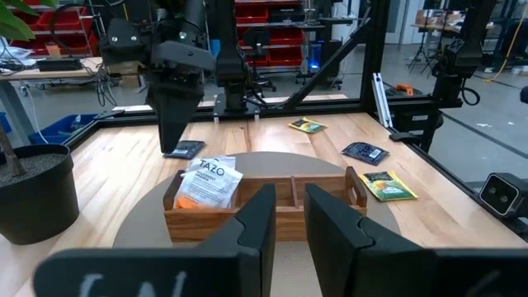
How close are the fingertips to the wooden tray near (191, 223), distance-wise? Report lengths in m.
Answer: Approximately 0.246 metres
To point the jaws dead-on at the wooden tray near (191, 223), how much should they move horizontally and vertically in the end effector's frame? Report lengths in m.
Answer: Left: 0.101 metres, down: 0.137 metres
